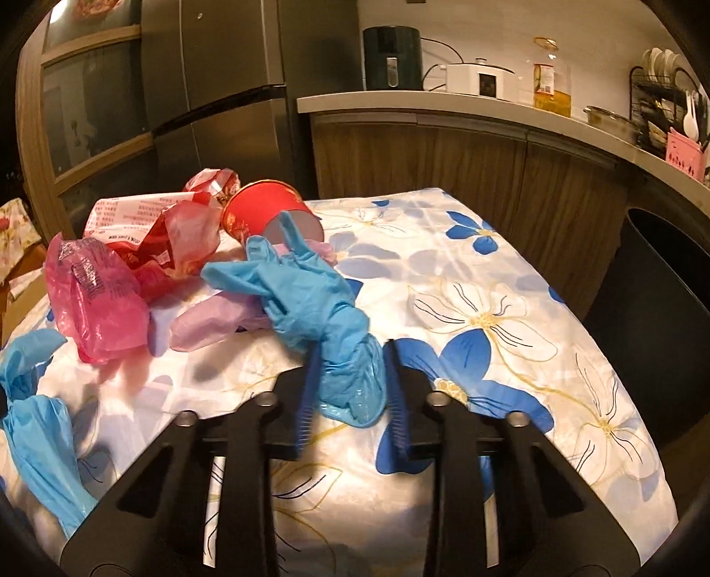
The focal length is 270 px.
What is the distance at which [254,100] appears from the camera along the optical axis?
584 mm

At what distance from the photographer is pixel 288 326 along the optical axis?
0.118 metres

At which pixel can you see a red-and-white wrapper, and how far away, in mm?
(133, 213), 156 mm

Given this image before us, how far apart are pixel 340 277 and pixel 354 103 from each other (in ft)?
2.192

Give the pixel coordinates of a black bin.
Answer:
(657, 310)

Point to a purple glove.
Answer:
(209, 319)

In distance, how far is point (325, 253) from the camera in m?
0.183

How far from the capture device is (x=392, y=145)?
66.7 cm

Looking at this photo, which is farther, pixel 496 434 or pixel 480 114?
pixel 480 114

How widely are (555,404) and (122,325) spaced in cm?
25.4

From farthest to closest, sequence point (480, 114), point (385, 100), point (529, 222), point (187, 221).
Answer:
point (529, 222), point (385, 100), point (480, 114), point (187, 221)

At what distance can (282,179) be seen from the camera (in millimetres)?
715

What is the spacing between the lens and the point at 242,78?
54.0cm

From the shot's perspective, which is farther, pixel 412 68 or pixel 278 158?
pixel 412 68

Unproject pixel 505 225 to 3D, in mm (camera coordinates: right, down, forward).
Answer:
(436, -162, 666)

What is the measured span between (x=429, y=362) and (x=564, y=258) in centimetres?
78.7

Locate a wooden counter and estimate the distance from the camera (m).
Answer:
(444, 106), 0.532 m

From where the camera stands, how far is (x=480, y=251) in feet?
0.823

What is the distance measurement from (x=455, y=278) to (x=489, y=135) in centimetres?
56.2

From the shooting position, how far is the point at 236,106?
609 millimetres

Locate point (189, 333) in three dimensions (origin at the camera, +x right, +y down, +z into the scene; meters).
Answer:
(-0.079, 0.025, 0.114)
